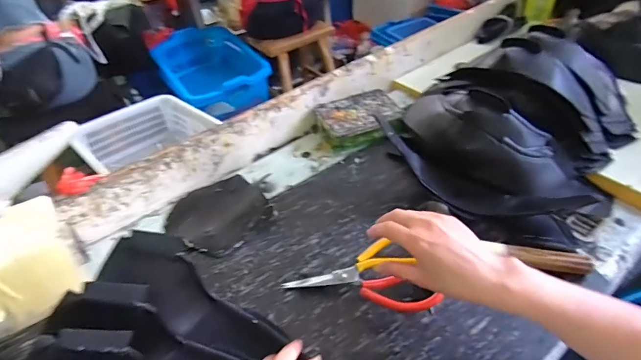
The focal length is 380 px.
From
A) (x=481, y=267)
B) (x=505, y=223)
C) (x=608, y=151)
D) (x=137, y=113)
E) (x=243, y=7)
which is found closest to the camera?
(x=481, y=267)

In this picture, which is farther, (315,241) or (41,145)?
(315,241)

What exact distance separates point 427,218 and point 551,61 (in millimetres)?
415

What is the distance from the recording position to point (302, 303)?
1.570 ft

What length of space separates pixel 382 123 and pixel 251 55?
154.2cm

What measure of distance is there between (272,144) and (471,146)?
361 mm

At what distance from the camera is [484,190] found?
1.943ft

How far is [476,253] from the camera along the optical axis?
36.7cm

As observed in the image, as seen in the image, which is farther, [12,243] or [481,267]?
[12,243]

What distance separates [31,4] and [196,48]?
815mm

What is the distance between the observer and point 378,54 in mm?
836

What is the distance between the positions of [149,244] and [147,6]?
1.799 metres

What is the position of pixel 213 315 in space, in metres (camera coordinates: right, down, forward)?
(-0.113, 0.142, 0.404)

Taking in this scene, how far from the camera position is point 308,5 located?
1.854m

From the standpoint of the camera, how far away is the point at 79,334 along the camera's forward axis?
30.3 cm

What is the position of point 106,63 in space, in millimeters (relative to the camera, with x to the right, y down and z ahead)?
(-933, -510, 1677)

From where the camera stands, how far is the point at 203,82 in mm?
2098

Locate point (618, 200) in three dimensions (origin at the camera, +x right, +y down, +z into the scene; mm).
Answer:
(472, 32, 607)

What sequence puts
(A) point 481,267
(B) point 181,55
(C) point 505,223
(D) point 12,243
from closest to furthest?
(A) point 481,267 → (D) point 12,243 → (C) point 505,223 → (B) point 181,55

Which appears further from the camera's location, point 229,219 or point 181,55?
point 181,55

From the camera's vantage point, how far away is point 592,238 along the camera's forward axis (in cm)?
55.6

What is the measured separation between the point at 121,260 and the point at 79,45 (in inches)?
59.04

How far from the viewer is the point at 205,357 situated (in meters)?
0.395
